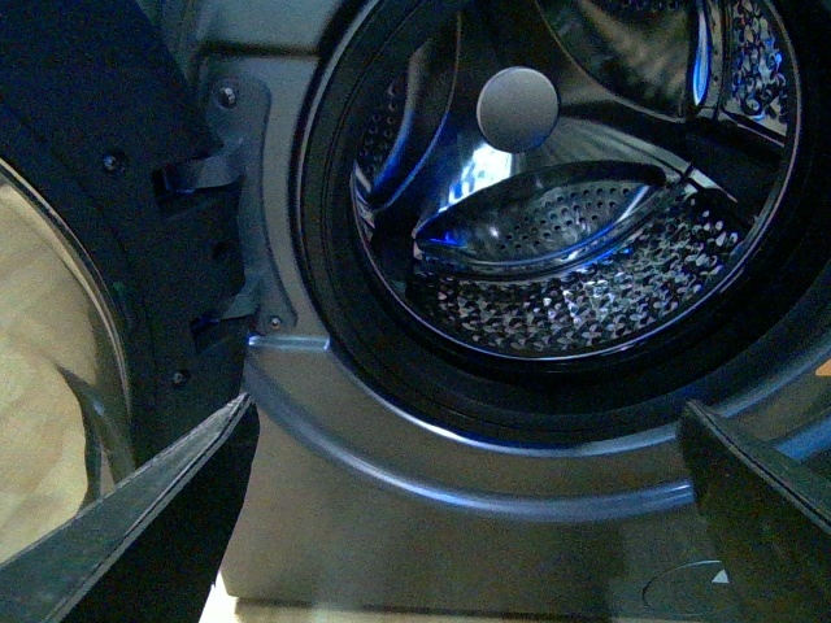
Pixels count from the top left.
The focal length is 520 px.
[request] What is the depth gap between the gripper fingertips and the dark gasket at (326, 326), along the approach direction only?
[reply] About 0.232 meters
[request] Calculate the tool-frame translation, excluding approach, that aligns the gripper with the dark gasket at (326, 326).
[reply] 0.072 meters left, 0.118 meters down
